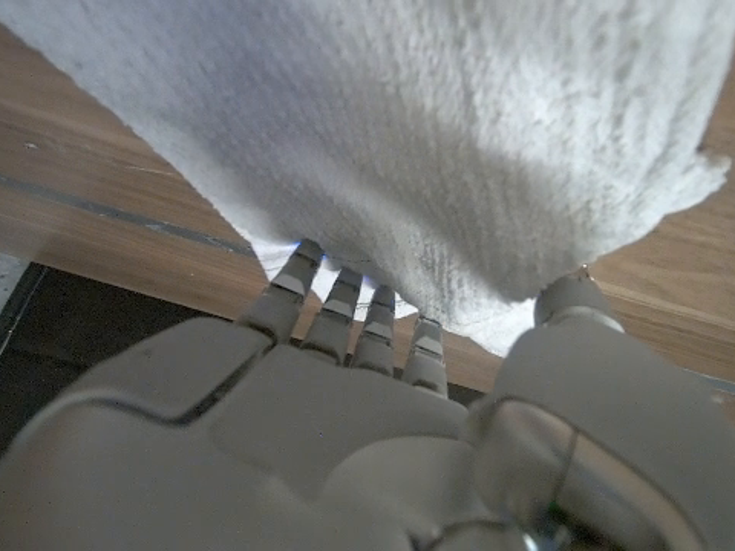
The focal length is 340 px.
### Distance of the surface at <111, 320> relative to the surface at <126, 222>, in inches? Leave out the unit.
12.6

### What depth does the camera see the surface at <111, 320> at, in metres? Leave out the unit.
0.516

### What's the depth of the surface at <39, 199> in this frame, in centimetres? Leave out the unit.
27.9

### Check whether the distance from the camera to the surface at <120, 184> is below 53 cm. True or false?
True.

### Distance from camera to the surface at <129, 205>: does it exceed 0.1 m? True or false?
True.

